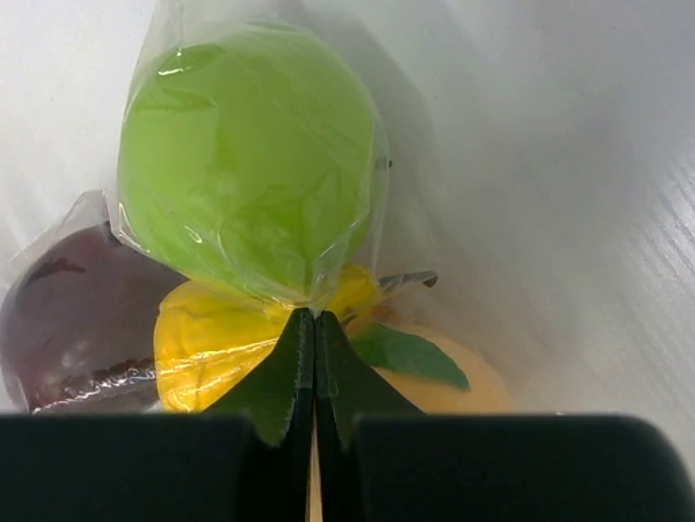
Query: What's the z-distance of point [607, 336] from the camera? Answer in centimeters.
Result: 16.8
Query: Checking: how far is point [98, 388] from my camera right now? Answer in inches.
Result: 7.8
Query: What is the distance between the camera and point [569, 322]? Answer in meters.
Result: 0.172
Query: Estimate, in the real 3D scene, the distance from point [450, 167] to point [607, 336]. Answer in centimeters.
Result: 7.2
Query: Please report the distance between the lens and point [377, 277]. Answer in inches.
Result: 7.8
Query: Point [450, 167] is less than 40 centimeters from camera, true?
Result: yes
